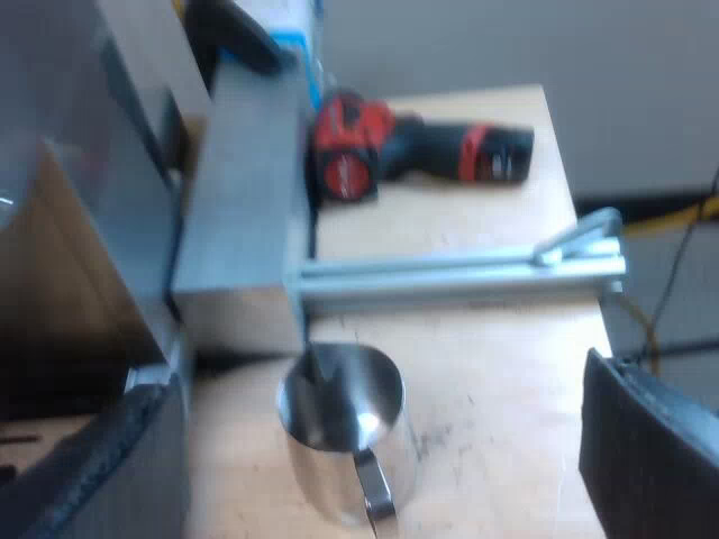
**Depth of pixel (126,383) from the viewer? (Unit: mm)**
445

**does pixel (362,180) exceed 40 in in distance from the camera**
no

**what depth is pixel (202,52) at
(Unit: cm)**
65.4

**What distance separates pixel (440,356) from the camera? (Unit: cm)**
50.0

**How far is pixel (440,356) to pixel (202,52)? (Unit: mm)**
376

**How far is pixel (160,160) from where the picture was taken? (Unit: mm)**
516

